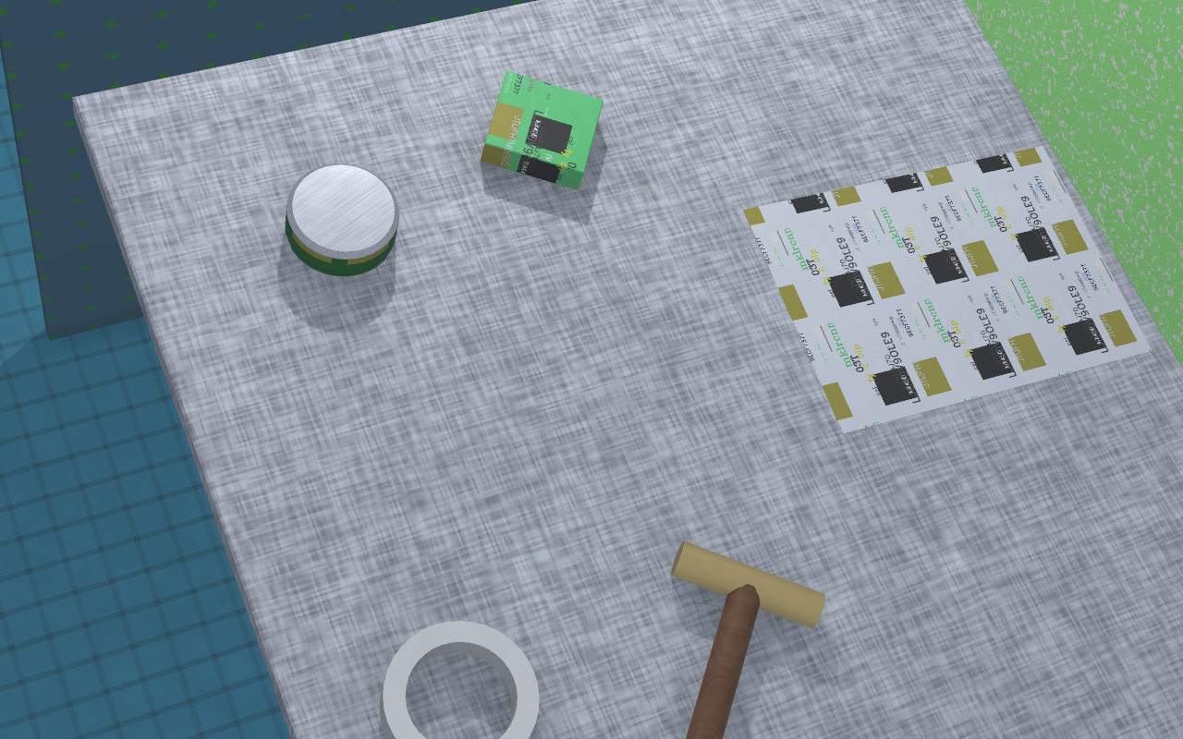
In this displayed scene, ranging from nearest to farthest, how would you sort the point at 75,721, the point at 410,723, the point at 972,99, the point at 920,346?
1. the point at 410,723
2. the point at 920,346
3. the point at 972,99
4. the point at 75,721

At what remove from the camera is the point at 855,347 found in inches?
53.90

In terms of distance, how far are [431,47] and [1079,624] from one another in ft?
2.28

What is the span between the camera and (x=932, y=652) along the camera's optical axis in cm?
126.2

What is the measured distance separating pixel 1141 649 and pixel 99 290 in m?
1.37

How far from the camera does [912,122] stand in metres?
1.49

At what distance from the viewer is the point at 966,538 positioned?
4.302ft

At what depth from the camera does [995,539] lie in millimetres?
1316

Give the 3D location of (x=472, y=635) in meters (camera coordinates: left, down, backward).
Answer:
(0.081, 0.182, -1.171)

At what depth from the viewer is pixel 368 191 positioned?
4.270ft

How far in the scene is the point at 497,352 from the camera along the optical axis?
1301mm

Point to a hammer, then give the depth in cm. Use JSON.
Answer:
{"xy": [737, 624], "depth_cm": 121.2}

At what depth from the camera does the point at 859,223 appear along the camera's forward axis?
1426 millimetres

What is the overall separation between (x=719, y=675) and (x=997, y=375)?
37.2cm

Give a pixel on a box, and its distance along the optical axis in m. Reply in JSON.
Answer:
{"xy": [542, 130], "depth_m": 1.371}

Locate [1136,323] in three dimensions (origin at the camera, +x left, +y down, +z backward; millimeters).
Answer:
(-459, -39, -1437)

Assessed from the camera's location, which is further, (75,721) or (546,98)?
(75,721)

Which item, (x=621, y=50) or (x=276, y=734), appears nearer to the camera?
(x=621, y=50)

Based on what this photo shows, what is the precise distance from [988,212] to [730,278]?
0.25m
